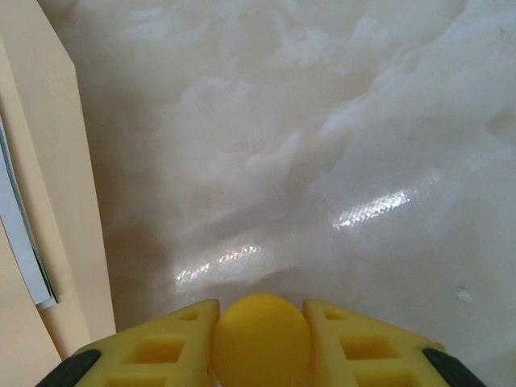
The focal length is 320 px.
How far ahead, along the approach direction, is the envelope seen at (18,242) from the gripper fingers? 3 cm
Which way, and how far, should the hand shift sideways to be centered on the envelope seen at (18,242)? left 9 cm
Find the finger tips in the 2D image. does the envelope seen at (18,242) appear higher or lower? higher
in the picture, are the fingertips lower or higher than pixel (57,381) higher
